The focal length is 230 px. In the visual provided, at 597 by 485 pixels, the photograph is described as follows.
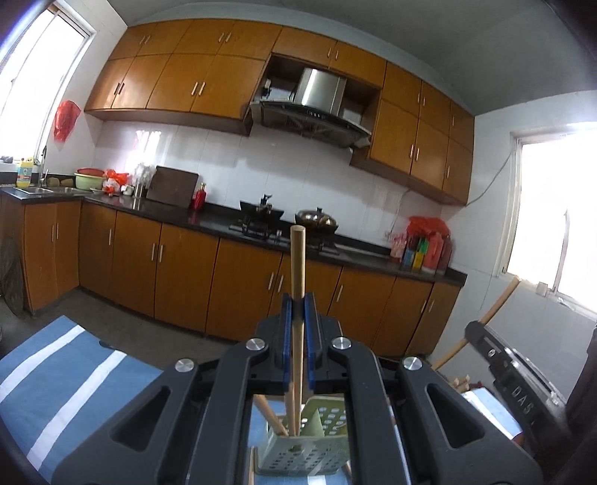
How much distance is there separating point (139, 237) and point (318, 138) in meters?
1.55

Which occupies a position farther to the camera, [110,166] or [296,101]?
[110,166]

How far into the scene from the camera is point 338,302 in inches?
56.98

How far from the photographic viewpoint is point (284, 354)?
0.245 ft

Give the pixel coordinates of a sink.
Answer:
(33, 191)

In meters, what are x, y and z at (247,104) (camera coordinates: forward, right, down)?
(1.337, -0.344, -0.951)

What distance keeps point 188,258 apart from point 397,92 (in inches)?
78.42

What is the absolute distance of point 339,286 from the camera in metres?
1.43

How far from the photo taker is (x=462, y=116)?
155.6cm

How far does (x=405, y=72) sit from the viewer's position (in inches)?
55.85

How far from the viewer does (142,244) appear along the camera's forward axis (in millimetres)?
1210

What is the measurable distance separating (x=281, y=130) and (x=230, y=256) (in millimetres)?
1139

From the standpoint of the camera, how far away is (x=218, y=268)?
1307 mm

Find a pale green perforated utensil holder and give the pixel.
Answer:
(320, 451)

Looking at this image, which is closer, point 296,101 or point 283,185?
point 296,101

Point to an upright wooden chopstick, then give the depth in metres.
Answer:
[297, 269], 0.106 metres

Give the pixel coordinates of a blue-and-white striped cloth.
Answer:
(56, 377)

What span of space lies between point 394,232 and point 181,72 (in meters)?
2.30

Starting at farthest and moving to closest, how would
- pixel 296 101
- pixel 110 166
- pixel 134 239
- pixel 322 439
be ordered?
pixel 110 166 > pixel 296 101 > pixel 134 239 > pixel 322 439

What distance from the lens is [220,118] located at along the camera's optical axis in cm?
137.5

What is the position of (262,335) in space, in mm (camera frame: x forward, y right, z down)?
(86, -14, 37)
